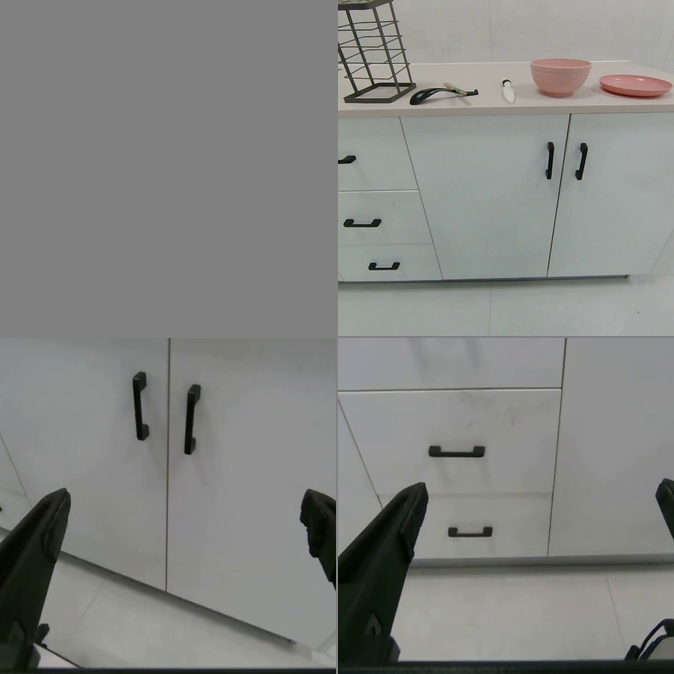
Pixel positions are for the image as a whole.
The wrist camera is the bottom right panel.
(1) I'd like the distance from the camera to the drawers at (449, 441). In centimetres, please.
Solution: The camera is 55.9 cm from the drawers at (449, 441).
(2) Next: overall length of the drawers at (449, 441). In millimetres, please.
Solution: Probably 361 mm.
